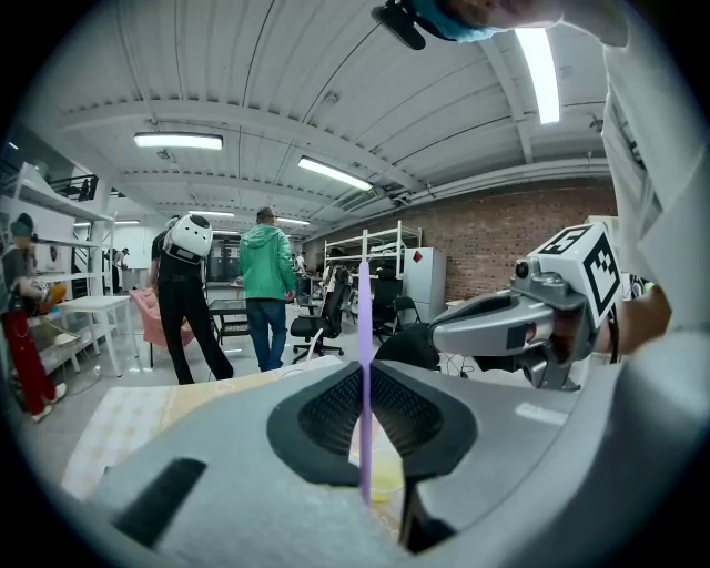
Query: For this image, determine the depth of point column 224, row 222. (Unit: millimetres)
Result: Point column 224, row 222 sits about 4468 mm away.
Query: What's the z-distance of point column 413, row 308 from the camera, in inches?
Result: It's 103.3 in away.
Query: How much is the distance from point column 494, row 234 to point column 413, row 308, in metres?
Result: Around 1.779 m, point to point.
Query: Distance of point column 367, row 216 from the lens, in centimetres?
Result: Maybe 452.7 cm.
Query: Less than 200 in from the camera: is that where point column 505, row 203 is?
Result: yes
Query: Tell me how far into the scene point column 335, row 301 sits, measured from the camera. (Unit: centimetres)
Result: Around 195.0 cm.
